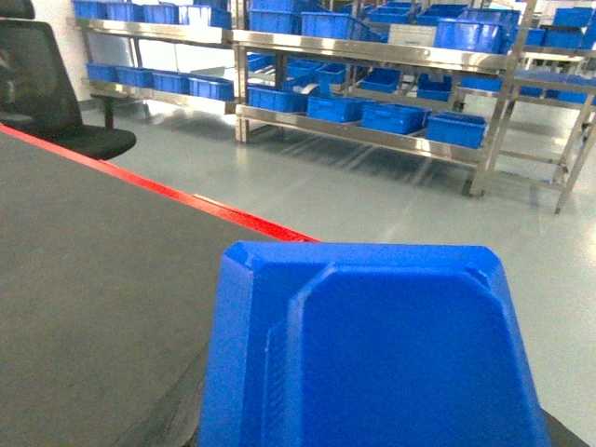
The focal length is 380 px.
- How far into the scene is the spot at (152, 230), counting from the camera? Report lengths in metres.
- Looks like 0.543 metres.
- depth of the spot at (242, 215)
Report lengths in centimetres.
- The depth is 59.7 centimetres.
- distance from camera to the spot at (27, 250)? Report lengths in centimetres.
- The depth is 48.0 centimetres.
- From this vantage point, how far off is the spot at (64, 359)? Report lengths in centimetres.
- Approximately 33.4 centimetres.
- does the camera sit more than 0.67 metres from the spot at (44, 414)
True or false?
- False
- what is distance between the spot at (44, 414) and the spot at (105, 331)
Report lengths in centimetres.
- Approximately 9.0 centimetres.
